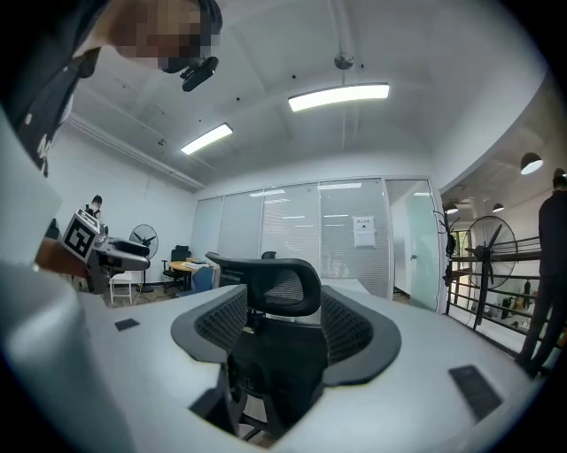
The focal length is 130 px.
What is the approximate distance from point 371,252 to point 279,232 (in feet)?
4.80

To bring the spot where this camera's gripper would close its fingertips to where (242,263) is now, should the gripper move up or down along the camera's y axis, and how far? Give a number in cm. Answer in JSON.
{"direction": "down", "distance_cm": 3.2}

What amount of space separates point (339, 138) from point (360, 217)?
1524mm

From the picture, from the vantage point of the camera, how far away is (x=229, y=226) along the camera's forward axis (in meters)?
2.56

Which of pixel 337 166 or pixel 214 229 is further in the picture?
pixel 214 229

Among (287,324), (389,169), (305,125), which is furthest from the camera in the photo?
(305,125)

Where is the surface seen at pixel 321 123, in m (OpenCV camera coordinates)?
(0.693, -1.929, 2.143)

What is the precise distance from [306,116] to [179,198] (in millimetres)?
3405

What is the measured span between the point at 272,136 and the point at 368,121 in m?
1.89

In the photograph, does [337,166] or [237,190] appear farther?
[237,190]

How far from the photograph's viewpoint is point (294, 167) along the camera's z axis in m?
2.34

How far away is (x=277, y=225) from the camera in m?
2.26

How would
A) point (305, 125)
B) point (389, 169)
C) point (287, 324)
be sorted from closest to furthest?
1. point (287, 324)
2. point (389, 169)
3. point (305, 125)

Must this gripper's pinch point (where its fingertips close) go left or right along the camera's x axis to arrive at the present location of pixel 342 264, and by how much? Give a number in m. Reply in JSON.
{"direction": "right", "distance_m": 0.855}

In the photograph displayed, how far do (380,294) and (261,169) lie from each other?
3.00 m

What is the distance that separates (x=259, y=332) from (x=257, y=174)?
106.49 inches

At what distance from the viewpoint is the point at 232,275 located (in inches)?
10.94

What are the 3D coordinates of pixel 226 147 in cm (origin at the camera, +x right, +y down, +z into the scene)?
(-138.9, -184.7, 278.4)

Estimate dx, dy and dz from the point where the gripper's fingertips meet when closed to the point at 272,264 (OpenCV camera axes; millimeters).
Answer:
(-20, 35, 177)

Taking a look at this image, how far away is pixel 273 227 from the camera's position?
2.27 meters

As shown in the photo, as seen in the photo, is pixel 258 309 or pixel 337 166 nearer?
pixel 258 309

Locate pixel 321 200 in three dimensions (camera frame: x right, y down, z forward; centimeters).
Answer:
(58.8, -39.2, 209.7)

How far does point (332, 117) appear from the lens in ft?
6.50

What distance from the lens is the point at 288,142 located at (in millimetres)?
2499

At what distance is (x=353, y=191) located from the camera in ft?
6.38

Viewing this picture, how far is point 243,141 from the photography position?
264.3 cm

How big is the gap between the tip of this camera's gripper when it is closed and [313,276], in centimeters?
21.5
